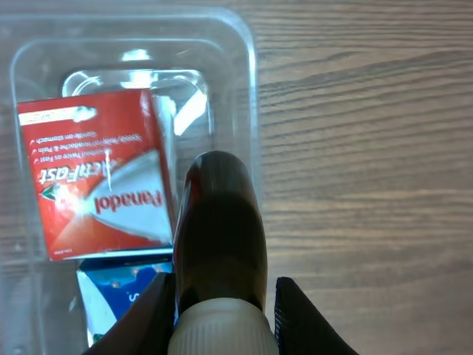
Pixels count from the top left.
Query: What does the red box measure across?
A. 0.072 m
B. 0.124 m
Result: A
Query: Which is further into the scene, the red box or the container at pixel (x=35, y=42)?
A. the container
B. the red box
Result: A
